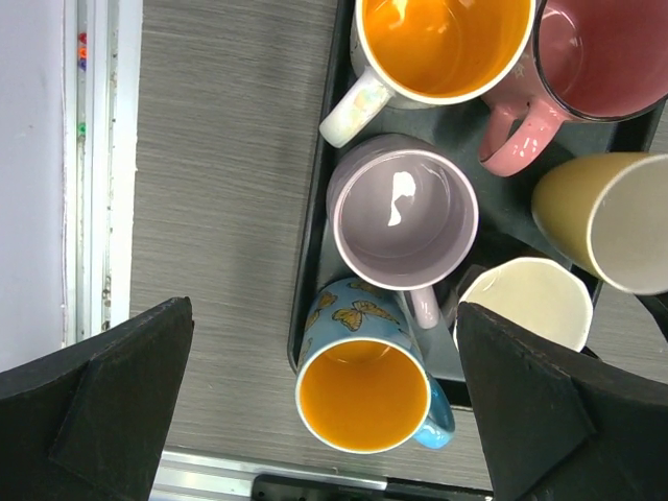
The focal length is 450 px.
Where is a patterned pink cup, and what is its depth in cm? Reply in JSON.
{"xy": [612, 52], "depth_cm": 28.5}
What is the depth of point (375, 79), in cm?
23.6
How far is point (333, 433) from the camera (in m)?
0.296
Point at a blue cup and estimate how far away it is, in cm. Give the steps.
Location: (372, 402)
Edges: (299, 409), (418, 349)
Apparent span = sqrt((418 - 299)^2 + (409 - 349)^2) = 133 px
Actual span ≈ 8.5 cm
Depth = focal length * actual span / apparent span = 450 * 8.5 / 133 = 28.8 cm
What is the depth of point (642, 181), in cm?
26.6
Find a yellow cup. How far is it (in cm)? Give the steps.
Location: (630, 209)
Edges: (630, 153), (630, 291)
Apparent span = 291 - 153 = 138 px
Actual span ≈ 7.9 cm
Depth = focal length * actual span / apparent span = 450 * 7.9 / 138 = 25.8 cm
